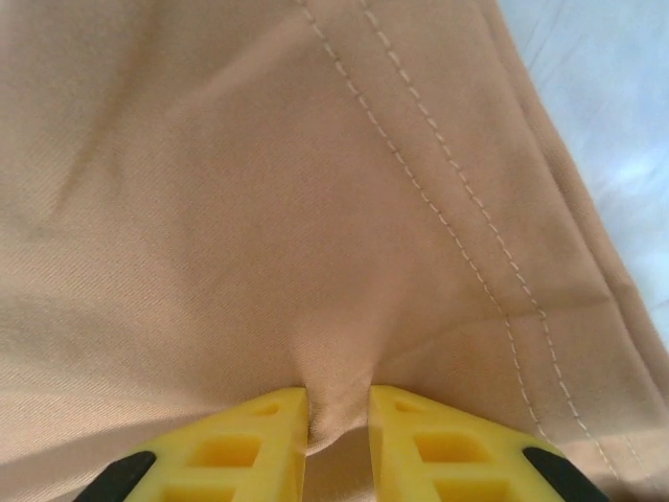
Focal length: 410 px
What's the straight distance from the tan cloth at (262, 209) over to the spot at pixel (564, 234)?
Approximately 5.3 cm.

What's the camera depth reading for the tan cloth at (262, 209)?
Approximately 6.9 cm.

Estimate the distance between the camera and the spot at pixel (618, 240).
Approximately 7.6 cm.

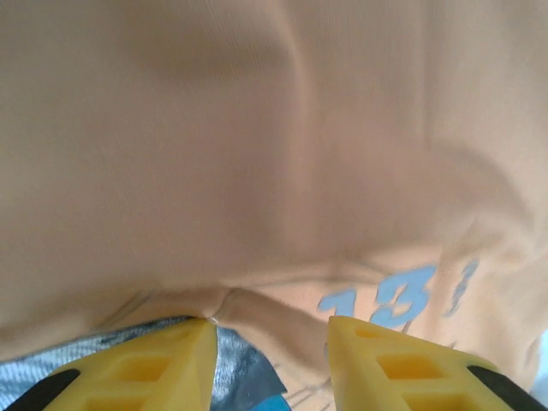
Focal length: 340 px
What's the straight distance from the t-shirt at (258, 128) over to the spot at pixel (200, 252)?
Approximately 3.1 cm.

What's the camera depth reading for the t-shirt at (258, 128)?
Approximately 6.9 cm.

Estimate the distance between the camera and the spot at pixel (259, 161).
Approximately 7.2 cm.

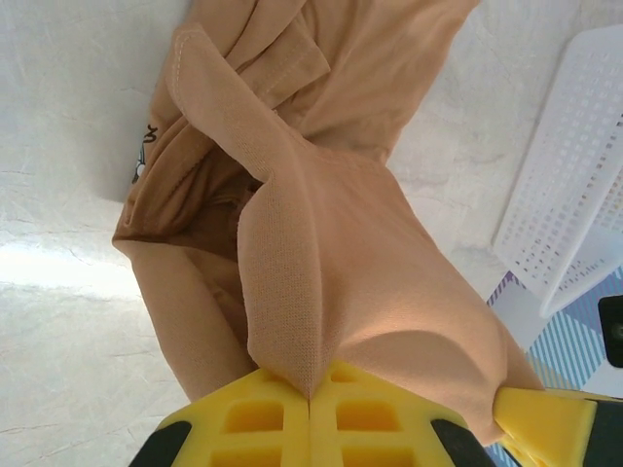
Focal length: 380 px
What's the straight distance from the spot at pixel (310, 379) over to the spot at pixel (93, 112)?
Approximately 18.0 cm.

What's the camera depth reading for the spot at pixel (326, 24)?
Approximately 21.2 cm.

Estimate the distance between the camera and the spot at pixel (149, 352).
Approximately 28.2 cm.

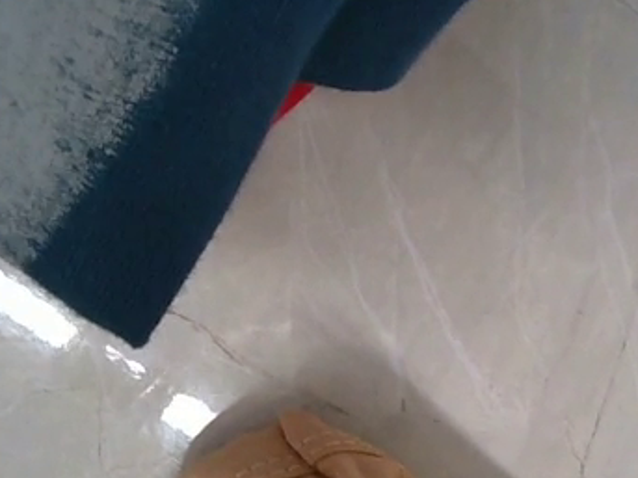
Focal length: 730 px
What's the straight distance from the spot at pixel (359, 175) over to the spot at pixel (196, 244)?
Approximately 5.6 cm.

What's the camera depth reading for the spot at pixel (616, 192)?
Approximately 12.7 cm.

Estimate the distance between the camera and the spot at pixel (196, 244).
Approximately 7.6 cm.

